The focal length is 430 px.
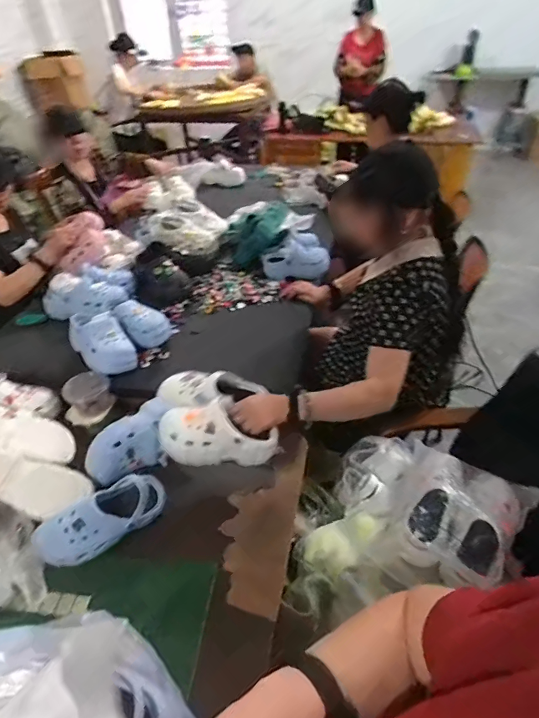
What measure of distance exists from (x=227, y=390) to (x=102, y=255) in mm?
986

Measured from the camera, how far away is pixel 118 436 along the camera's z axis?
1092 millimetres

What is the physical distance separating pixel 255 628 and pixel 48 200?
2473 millimetres

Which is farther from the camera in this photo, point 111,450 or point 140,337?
point 140,337

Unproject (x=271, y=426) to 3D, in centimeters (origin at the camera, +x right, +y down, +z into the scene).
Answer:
(0.4, 14.9, 95.2)

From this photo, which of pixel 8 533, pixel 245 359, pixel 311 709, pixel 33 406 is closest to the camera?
pixel 311 709

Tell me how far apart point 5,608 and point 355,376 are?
1027mm

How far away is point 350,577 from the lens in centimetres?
91.0

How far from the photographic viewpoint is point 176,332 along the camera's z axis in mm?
1356

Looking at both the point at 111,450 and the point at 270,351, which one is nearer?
the point at 111,450

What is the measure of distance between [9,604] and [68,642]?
0.646 m

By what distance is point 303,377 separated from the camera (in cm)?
163.6

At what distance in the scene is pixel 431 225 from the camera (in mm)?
1037

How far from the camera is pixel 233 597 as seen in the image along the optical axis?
2.760 ft

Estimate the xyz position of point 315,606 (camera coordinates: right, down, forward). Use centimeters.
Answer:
(9.1, 49.3, 85.7)

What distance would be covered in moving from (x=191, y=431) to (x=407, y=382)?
66.2cm

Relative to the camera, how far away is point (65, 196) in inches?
93.78

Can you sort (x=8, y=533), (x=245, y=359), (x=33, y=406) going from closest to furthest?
(x=8, y=533), (x=33, y=406), (x=245, y=359)

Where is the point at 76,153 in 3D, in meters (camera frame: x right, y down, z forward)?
(-1.114, -1.185, 2.489)

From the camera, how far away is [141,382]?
126.9 centimetres

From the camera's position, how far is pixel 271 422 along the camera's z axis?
954 millimetres

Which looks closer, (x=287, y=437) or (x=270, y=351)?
(x=287, y=437)

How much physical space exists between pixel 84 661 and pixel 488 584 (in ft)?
2.638
